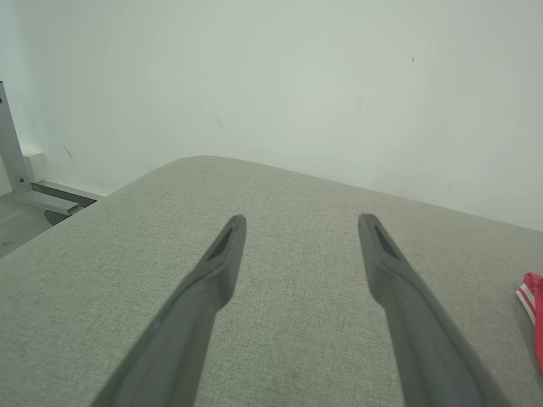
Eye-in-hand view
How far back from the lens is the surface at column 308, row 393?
18.4 centimetres
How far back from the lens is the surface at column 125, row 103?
73.5 centimetres
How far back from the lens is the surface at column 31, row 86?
78.6 centimetres
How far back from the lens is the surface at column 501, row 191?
59.0 centimetres
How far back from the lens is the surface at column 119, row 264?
27.0 centimetres
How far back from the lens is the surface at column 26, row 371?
18.5 centimetres
